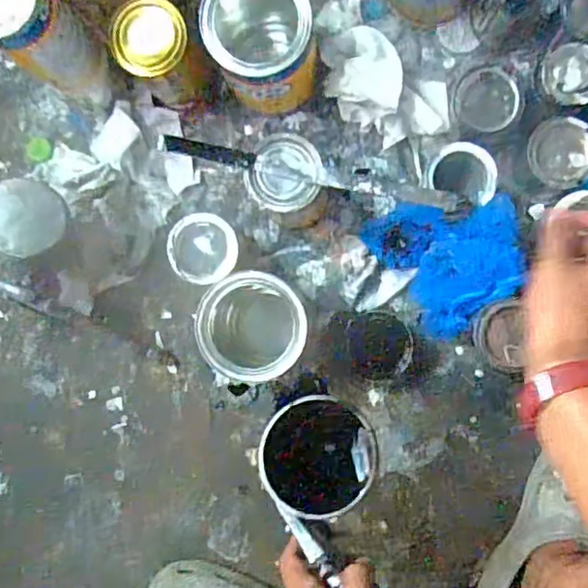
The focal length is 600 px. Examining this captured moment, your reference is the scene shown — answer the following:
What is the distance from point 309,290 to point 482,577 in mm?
382

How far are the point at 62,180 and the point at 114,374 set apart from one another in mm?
226

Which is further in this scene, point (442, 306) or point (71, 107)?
point (71, 107)

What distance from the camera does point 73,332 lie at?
72.8 centimetres

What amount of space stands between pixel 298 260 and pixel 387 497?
0.972 ft

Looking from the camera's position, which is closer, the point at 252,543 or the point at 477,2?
the point at 477,2

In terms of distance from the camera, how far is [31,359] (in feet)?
2.43

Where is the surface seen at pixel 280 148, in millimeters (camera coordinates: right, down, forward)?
(-11, -136, 575)

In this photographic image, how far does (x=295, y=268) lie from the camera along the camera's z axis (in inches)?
27.81

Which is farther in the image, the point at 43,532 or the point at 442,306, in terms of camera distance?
the point at 43,532

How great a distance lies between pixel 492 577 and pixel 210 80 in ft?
2.11

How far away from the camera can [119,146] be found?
0.71 meters

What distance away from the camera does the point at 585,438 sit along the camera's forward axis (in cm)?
36.8

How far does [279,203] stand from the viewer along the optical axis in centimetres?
58.4

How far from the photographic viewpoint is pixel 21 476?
0.74m

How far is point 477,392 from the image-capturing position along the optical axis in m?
0.68

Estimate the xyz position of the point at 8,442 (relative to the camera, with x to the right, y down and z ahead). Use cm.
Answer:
(-34.0, 17.8, 74.0)

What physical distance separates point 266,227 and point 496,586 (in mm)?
483

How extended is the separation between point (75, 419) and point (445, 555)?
1.517ft

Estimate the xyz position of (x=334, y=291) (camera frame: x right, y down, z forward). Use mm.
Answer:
(47, -3, 696)

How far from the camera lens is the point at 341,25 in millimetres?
653
